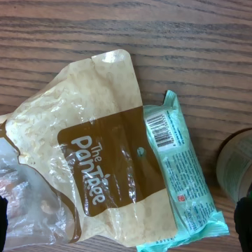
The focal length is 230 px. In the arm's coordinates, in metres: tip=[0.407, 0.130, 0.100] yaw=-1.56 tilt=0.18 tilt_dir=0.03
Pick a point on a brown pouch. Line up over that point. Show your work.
Brown pouch: at (94, 161)
Where the gripper would land: (127, 150)
Error right in the picture: about -0.023 m
Error up in the picture: about -0.007 m
Picture right, in the arm's axes = (cos(yaw), sin(yaw)) = (cos(-1.56), sin(-1.56)) = (0.011, -1.000)
Picture up, in the arm's axes = (-sin(yaw), cos(yaw)) = (1.000, 0.011)
Move = error right * picture right + error up * picture up = -0.023 * (0.011, -1.000) + (-0.007) * (1.000, 0.011) = (-0.007, 0.023) m
Target = tip + move = (0.407, 0.130) + (-0.007, 0.023) = (0.400, 0.153) m
Length of the move = sqrt((-0.007)^2 + 0.023^2) = 0.024 m
Lined up before the move (within 0.02 m)? 0.024 >= 0.02, so no
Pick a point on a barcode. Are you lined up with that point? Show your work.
Barcode: at (163, 129)
Where the gripper would land: (127, 150)
Error right in the picture: about 0.027 m
Error up in the picture: about 0.012 m
Picture right, in the arm's axes = (cos(yaw), sin(yaw)) = (cos(-1.56), sin(-1.56)) = (0.011, -1.000)
Picture up, in the arm's axes = (-sin(yaw), cos(yaw)) = (1.000, 0.011)
Move = error right * picture right + error up * picture up = 0.027 * (0.011, -1.000) + 0.012 * (1.000, 0.011) = (0.012, -0.027) m
Target = tip + move = (0.407, 0.130) + (0.012, -0.027) = (0.419, 0.103) m
Length of the move = sqrt(0.012^2 + (-0.027)^2) = 0.030 m
Lined up (within 0.02 m)? 0.030 >= 0.02, so no
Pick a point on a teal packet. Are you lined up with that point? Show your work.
Teal packet: at (185, 182)
Where the gripper would land: (127, 150)
Error right in the picture: about 0.047 m
Error up in the picture: about -0.031 m
Picture right, in the arm's axes = (cos(yaw), sin(yaw)) = (cos(-1.56), sin(-1.56)) = (0.011, -1.000)
Picture up, in the arm's axes = (-sin(yaw), cos(yaw)) = (1.000, 0.011)
Move = error right * picture right + error up * picture up = 0.047 * (0.011, -1.000) + (-0.031) * (1.000, 0.011) = (-0.030, -0.047) m
Target = tip + move = (0.407, 0.130) + (-0.030, -0.047) = (0.377, 0.083) m
Length of the move = sqrt((-0.030)^2 + (-0.047)^2) = 0.056 m
Lined up (within 0.02 m)? 0.056 >= 0.02, so no
